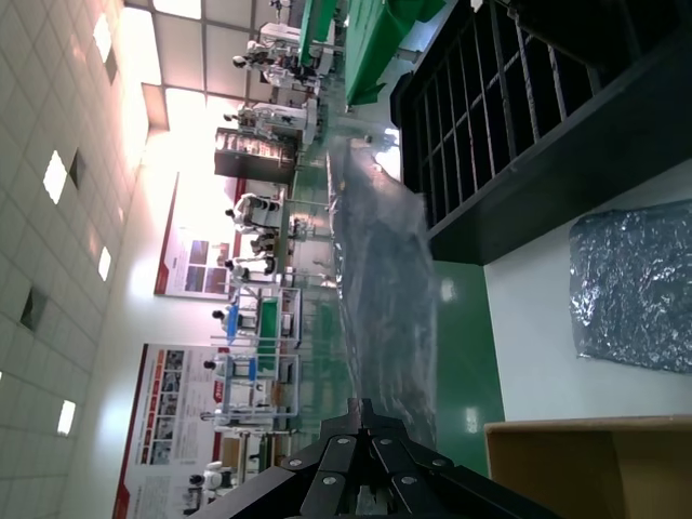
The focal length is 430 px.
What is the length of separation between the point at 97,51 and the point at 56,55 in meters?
1.209

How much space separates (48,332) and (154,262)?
259.1cm

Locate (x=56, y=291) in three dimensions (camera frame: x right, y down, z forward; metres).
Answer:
(-3.920, 0.464, 5.751)

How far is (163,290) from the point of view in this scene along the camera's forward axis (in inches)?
309.89

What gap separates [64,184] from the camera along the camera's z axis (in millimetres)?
5694

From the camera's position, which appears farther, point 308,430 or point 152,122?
point 152,122

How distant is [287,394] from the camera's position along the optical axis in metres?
6.759

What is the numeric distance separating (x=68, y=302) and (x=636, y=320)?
23.344 ft

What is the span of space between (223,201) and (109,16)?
3.617 meters

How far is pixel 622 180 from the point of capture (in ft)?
1.462

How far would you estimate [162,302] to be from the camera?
7.786 m

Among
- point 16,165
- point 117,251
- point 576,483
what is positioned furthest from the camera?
point 117,251

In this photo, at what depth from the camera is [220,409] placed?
6673 mm

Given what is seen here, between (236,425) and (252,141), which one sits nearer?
(236,425)

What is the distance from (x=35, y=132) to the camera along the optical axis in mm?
4924

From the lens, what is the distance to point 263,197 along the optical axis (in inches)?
197.43

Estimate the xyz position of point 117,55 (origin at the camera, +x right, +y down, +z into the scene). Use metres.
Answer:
(-3.754, -3.358, 6.981)

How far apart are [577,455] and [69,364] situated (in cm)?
743.8

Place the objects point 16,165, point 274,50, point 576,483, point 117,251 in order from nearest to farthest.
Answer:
point 576,483 → point 16,165 → point 274,50 → point 117,251

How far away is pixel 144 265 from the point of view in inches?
313.56

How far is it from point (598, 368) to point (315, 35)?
5613 mm

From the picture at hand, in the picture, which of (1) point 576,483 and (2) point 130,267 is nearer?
(1) point 576,483

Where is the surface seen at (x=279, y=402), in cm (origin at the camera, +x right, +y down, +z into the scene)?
(-100.6, 230.0, 670.9)
